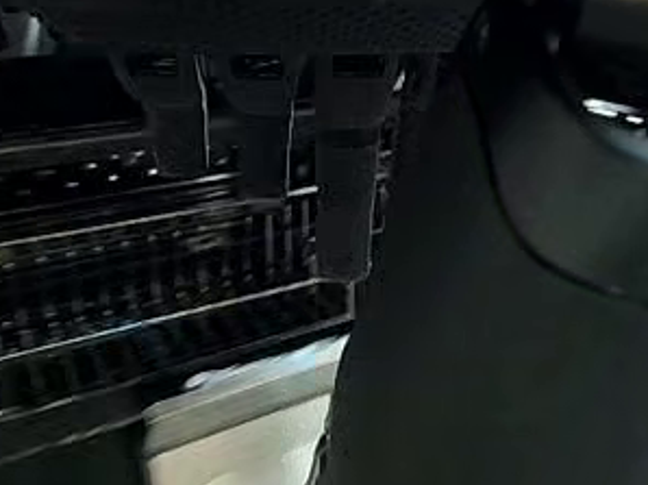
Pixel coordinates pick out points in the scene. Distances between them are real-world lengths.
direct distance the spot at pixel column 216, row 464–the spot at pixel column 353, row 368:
159 millimeters
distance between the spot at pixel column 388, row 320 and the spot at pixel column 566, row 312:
21 millimeters
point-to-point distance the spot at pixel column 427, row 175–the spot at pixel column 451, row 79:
10 millimeters
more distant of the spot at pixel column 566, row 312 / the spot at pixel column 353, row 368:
the spot at pixel column 353, row 368
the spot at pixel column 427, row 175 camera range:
68 millimeters
